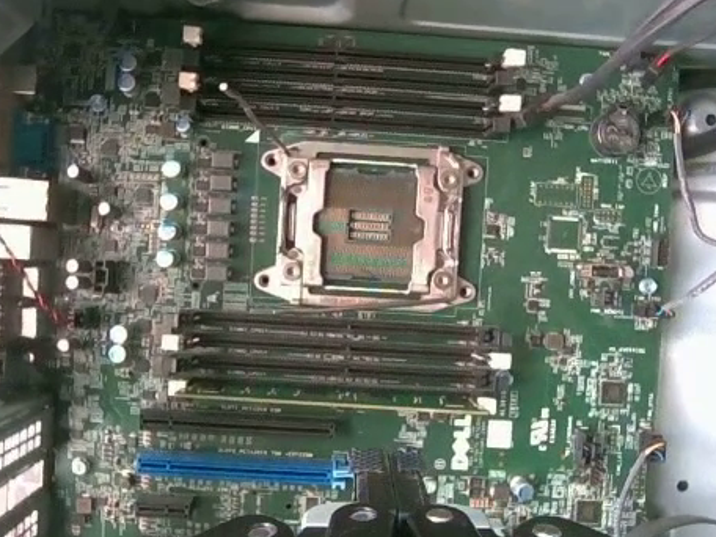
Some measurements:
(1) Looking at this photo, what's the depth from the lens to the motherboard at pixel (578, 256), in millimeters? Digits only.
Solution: 295
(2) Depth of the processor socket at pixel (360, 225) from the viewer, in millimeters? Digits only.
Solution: 290
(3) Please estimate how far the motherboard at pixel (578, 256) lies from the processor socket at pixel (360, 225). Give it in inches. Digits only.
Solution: 4.1
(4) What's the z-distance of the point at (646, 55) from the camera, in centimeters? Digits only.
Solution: 28.7
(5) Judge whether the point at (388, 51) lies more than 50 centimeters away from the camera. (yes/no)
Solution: no
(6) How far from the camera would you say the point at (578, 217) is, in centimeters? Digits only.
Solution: 29.5
